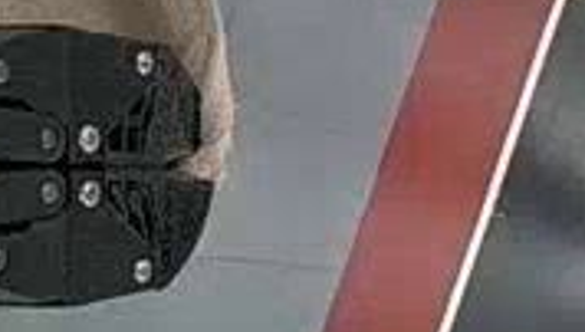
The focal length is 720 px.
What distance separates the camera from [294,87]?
6.211 feet

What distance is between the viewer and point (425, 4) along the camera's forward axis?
7.285ft

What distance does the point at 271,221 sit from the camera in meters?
1.977

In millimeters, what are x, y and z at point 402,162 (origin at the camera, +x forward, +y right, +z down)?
(2378, 371, -11)

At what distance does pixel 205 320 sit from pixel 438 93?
109.1 cm

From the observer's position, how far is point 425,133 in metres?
2.431

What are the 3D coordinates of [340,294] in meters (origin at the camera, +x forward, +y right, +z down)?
(2.331, 0.160, 0.414)

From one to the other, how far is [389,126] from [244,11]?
73.0cm

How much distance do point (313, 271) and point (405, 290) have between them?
0.591 metres

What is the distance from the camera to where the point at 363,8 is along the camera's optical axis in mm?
2010

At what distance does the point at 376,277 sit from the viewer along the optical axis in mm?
2463

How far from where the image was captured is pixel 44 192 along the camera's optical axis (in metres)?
0.164

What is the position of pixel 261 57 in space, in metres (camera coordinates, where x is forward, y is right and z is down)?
(1.783, -0.067, -0.263)

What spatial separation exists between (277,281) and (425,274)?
2.796 feet

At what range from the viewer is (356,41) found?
6.648 feet

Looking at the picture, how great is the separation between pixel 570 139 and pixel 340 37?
202.0 cm

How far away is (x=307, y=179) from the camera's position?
2.043 metres

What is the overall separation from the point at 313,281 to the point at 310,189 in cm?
31.4
